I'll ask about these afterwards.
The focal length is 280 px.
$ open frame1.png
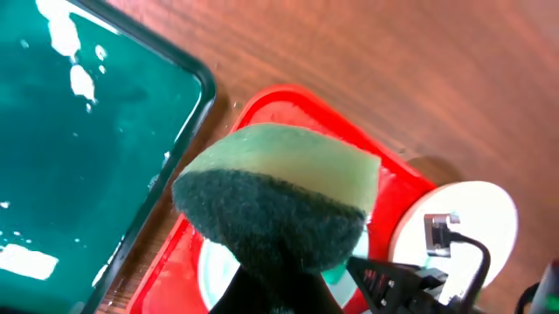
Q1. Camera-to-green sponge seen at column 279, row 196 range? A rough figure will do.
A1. 71 millimeters

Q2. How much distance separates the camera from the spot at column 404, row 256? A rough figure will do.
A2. 353 millimeters

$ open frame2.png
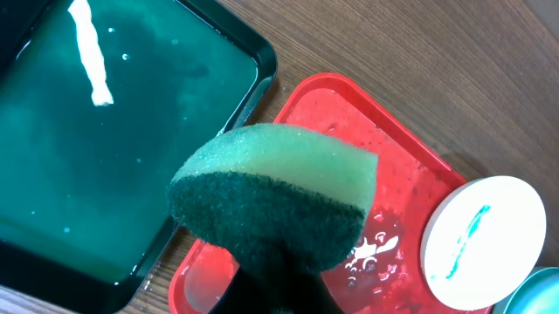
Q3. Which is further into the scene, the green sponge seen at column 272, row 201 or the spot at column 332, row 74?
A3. The spot at column 332, row 74

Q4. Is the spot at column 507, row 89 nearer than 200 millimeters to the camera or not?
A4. Nope

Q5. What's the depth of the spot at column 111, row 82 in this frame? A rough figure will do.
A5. 245 millimeters

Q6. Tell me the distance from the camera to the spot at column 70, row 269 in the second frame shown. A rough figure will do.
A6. 248 millimeters

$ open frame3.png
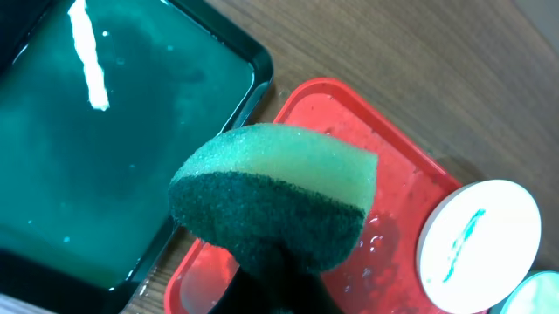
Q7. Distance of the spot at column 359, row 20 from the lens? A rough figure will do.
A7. 317 millimeters

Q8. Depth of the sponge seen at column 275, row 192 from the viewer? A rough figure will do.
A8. 70 millimeters

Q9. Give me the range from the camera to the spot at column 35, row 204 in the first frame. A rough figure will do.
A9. 234 millimeters

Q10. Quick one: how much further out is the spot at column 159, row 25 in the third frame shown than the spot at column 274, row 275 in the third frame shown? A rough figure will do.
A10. 182 millimeters

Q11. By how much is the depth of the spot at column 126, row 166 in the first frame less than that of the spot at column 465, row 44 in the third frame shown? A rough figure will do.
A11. 116 millimeters

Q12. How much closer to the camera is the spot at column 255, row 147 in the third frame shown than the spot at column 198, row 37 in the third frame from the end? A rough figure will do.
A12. 177 millimeters

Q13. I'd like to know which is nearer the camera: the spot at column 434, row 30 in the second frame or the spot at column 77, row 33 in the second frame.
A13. The spot at column 77, row 33 in the second frame

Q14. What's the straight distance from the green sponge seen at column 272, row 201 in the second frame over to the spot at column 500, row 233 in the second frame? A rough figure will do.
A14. 446 millimeters

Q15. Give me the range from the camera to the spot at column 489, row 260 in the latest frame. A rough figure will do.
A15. 389 millimeters

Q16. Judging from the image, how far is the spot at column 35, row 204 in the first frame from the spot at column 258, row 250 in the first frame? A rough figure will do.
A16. 256 millimeters

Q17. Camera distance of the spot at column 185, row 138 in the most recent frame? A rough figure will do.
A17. 268 millimeters

